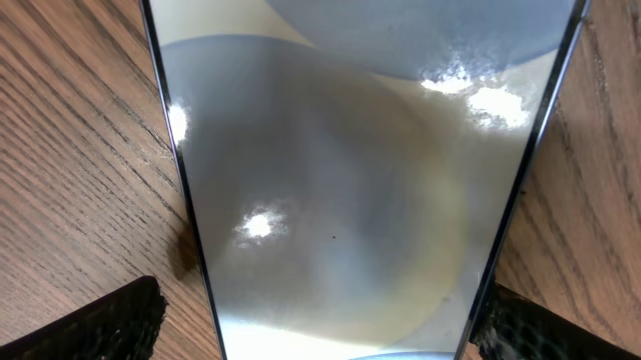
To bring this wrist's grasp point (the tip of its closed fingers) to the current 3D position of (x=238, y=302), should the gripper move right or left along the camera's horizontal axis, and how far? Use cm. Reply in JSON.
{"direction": "left", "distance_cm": 2.3}

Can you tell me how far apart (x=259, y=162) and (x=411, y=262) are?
0.04m

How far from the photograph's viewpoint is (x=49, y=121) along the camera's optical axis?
7.9cm

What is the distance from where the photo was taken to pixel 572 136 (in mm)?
70

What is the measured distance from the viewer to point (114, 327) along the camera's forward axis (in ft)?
0.25

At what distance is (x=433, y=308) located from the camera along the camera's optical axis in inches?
3.45

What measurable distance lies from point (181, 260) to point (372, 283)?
5.7 cm

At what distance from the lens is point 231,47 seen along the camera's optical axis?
0.209 feet

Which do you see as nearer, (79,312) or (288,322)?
(79,312)

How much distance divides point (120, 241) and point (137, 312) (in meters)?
0.02

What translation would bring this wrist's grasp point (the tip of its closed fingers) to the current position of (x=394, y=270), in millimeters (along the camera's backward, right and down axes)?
(12, 20, -11)

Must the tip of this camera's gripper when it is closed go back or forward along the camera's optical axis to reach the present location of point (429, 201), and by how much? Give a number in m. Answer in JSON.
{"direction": "back", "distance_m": 0.021}

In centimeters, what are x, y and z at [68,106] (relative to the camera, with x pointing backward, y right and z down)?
(-7.7, -6.0, -1.8)

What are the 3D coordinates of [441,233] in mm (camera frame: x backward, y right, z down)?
(-77, 29, 13)

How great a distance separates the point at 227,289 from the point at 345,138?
57mm

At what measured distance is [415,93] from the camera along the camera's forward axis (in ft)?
0.21

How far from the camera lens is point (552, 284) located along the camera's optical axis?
90 mm

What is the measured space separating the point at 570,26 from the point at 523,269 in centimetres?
6.2

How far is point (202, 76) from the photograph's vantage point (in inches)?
2.64

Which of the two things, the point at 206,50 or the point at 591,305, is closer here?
the point at 206,50

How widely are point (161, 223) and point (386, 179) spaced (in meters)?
0.06

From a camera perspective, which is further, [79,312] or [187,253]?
[187,253]

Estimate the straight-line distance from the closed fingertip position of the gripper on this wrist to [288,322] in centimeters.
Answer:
1.2

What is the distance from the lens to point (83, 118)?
7.8cm

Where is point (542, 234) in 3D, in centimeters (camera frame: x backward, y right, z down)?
(-8.3, 5.7, 1.4)
